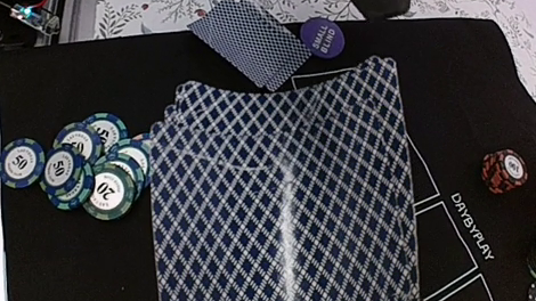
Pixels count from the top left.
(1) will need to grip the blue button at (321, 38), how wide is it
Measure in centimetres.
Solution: 4.6 centimetres
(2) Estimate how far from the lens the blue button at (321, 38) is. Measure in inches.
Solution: 15.0 inches
